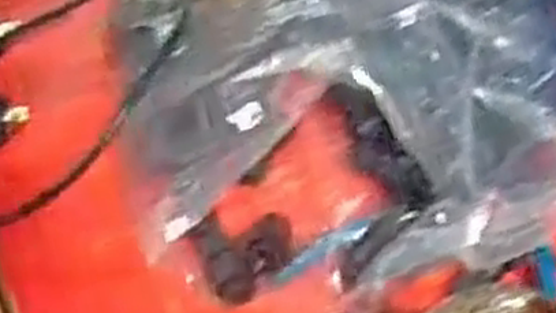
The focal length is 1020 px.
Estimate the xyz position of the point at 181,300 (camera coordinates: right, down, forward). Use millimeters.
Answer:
(-43, 64, 455)

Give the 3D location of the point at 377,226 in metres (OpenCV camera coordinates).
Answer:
(0.045, 0.031, 0.452)

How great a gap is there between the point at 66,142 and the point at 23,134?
0.068 ft

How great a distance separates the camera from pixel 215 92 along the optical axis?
41.2 centimetres

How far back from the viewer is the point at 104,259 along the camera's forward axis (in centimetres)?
47.0

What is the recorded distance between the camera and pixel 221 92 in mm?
410

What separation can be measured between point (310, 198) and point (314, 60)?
0.091m

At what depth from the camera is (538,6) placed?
1.581 ft

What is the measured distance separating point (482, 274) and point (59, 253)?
0.192 m

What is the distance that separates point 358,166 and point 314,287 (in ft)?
0.212

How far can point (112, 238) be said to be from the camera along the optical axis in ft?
1.556

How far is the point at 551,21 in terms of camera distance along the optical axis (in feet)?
1.581

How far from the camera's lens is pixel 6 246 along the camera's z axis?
1.553 ft

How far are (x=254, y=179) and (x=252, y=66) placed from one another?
89 millimetres

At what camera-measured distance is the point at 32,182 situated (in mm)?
493

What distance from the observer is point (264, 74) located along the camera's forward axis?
40.6 centimetres

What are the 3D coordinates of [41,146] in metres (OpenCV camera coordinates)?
(-0.114, -0.004, 0.505)
